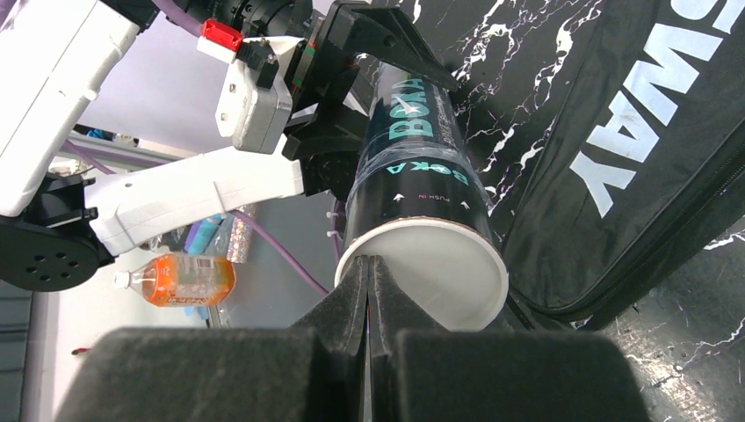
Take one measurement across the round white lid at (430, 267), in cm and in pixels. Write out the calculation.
Real span ≈ 6.0 cm
Opposite edges: (357, 238), (505, 297)
Apparent span = sqrt((505 - 357)^2 + (297 - 238)^2) = 159 px
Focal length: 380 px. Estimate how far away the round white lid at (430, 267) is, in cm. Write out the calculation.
Depth = focal length * real span / apparent span = 380 * 6.0 / 159 = 14.3 cm
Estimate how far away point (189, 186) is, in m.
0.357
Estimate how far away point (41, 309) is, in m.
1.933
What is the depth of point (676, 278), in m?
0.281
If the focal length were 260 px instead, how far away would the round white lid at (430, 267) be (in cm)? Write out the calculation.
Depth = focal length * real span / apparent span = 260 * 6.0 / 159 = 9.8 cm
